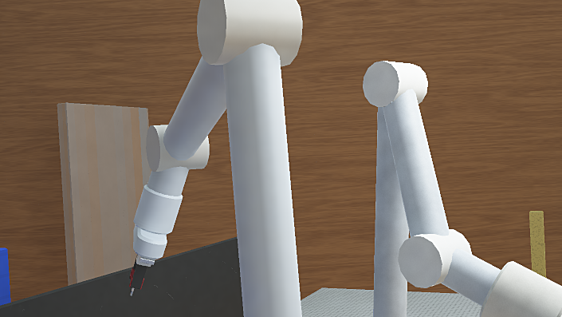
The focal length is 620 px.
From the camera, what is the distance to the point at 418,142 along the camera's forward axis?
0.711 metres

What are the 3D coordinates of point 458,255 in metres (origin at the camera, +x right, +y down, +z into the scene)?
(0.186, 0.102, 0.645)

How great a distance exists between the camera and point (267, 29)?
562mm

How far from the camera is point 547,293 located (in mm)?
589

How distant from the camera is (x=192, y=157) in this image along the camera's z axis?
37.07 inches

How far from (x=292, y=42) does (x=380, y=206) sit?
0.276 meters

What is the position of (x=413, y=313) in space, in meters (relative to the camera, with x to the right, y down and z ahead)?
(0.340, 0.398, 1.586)

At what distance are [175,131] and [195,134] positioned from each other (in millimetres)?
38

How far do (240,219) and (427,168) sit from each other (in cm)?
24.6

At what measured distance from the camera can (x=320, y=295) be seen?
1.854 meters

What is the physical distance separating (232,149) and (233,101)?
44 mm

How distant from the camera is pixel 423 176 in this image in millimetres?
692

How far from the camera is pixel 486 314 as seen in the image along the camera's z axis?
611 mm

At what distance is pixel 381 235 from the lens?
769 mm

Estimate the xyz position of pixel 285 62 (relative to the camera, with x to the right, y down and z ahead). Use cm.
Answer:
(0.5, -9.2, 59.7)

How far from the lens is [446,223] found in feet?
2.214
